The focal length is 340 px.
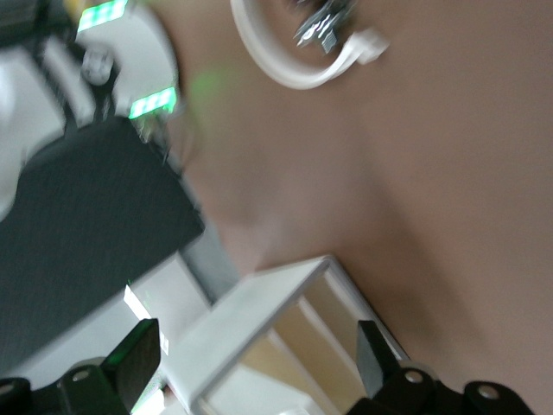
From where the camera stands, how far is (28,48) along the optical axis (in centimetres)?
44.3

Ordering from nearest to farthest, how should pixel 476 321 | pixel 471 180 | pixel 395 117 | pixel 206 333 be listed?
pixel 471 180, pixel 395 117, pixel 476 321, pixel 206 333

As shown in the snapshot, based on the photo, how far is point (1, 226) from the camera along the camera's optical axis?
2.189 metres

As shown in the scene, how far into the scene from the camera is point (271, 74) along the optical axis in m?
0.388

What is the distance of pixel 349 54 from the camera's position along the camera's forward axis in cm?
29.7

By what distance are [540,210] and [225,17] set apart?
0.397 m

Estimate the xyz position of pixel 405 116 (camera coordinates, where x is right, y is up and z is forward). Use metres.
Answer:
(0.120, 0.090, 0.317)

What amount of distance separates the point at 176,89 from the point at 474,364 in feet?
2.067

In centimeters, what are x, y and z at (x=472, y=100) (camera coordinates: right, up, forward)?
(15.6, 8.9, 26.8)

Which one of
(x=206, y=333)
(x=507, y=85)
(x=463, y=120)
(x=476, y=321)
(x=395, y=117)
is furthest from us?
(x=206, y=333)

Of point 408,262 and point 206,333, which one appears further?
point 206,333

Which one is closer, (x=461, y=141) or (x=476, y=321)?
(x=461, y=141)

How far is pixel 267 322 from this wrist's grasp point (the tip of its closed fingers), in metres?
0.308

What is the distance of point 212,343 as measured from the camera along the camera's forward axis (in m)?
0.520

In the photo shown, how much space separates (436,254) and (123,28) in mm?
540

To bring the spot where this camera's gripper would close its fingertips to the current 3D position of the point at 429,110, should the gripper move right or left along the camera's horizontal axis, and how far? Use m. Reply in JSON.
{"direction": "right", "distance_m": 0.144}

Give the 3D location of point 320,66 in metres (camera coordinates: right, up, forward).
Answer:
(0.043, 0.153, 0.352)

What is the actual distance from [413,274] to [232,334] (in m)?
0.274

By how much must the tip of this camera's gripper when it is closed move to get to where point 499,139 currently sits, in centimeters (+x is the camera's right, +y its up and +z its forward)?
(19.0, 12.0, 10.6)

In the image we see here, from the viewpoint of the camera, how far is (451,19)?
0.247 m

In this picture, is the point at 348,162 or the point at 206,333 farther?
the point at 206,333

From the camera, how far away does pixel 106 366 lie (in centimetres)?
11.6

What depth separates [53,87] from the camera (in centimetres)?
44.9

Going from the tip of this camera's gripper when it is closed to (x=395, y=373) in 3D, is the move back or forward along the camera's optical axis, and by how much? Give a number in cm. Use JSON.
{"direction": "back", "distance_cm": 5.6}

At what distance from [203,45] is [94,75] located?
6.38 inches

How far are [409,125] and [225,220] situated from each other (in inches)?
20.96

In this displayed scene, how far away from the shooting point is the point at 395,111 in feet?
1.055
